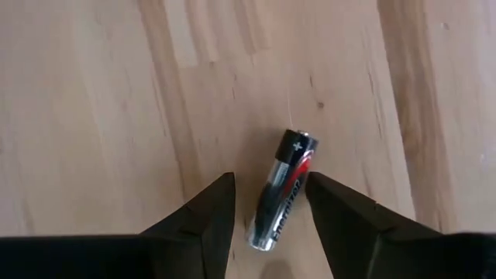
From the image, the width of the battery is estimated at 1.2 centimetres.
Seen from the camera, the battery lies at a depth of 8.9 centimetres.
Along its longest axis, the battery measures 4.7 centimetres.
